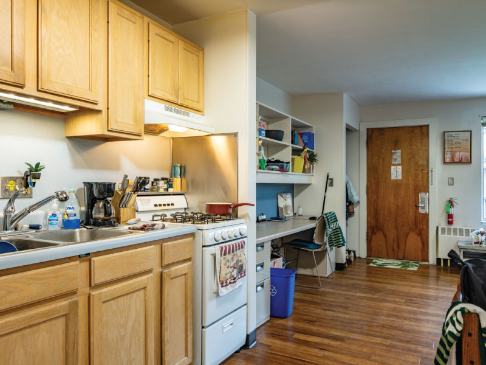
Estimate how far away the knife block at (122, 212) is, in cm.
253.9
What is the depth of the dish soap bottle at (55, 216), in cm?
218.2
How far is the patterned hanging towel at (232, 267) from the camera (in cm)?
257.0
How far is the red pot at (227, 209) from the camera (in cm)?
284.8
